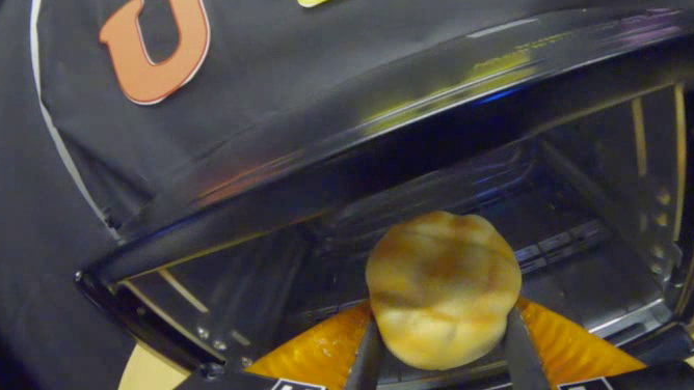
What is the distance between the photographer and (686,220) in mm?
83

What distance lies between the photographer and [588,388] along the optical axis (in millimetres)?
53

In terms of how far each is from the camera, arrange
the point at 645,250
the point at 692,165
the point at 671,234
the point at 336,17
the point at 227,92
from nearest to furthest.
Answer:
the point at 692,165
the point at 671,234
the point at 645,250
the point at 336,17
the point at 227,92

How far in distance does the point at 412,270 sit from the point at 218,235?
0.07 m

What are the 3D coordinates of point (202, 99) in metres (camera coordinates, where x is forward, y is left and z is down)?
(0.574, 0.291, -0.195)

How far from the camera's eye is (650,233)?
11.6cm

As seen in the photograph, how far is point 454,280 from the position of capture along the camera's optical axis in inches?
4.53

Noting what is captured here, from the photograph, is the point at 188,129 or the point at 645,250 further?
the point at 188,129

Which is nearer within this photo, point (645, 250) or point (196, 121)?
point (645, 250)

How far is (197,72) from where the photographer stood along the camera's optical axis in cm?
55.5

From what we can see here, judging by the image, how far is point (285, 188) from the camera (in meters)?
0.08

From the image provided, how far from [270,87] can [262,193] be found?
1.759 ft

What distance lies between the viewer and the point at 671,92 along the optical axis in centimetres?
6.8

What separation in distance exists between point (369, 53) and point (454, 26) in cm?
15.5

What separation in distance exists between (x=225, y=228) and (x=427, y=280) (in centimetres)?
7.4

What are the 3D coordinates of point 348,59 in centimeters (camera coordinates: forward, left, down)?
(53.1, 0.9, -26.1)

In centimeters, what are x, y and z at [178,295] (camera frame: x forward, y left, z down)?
(17.5, 10.7, 6.8)

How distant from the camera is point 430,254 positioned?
0.404 ft

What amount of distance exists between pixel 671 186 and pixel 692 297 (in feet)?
0.24

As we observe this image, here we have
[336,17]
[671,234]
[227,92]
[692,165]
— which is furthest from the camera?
[227,92]

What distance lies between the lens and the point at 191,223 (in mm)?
96

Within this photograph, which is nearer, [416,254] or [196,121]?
[416,254]
